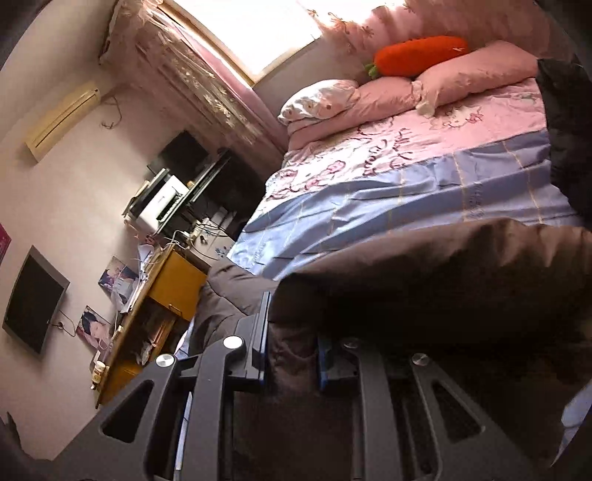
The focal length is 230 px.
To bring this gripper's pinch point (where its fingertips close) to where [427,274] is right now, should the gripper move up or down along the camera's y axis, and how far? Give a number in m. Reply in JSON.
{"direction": "up", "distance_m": 0.026}

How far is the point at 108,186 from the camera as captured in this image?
1325 millimetres

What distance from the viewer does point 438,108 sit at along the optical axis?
0.558m

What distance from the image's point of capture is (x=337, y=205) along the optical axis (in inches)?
22.35

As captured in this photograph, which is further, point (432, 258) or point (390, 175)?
point (390, 175)

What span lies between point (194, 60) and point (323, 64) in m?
0.832

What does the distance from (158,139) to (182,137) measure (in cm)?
23.2

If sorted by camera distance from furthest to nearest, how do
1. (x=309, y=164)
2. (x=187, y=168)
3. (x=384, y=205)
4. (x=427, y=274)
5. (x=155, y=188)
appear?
(x=187, y=168), (x=155, y=188), (x=309, y=164), (x=384, y=205), (x=427, y=274)

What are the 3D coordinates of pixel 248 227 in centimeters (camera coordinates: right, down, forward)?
(-17.4, -5.4, 86.1)

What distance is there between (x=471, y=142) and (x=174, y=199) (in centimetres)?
160.0

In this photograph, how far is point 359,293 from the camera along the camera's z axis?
7.6 centimetres

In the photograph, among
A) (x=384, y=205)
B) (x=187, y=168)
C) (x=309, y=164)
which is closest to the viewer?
(x=384, y=205)

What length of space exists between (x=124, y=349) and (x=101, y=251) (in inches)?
28.99

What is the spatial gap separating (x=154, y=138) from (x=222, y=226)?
1027 millimetres

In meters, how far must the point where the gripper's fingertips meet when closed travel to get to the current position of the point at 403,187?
0.438

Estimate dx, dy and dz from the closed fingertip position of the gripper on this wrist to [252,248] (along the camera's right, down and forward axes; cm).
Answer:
(-13.4, -1.5, 61.0)

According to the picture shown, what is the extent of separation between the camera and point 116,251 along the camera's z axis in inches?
53.01

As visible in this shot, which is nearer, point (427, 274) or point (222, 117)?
point (427, 274)

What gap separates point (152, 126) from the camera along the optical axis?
1.552 metres

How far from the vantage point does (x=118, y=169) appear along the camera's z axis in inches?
54.42

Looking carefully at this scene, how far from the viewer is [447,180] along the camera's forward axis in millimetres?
380

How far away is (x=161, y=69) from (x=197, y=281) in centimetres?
157.9

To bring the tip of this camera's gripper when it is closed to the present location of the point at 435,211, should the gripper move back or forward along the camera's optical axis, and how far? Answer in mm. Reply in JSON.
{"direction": "forward", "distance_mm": 240}

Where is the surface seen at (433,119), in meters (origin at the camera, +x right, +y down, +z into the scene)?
(0.443, -0.386, 0.542)

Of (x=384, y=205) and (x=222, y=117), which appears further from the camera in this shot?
(x=222, y=117)

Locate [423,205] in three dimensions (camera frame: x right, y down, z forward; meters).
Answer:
(0.255, -0.071, 0.392)

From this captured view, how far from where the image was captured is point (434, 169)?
1.383ft
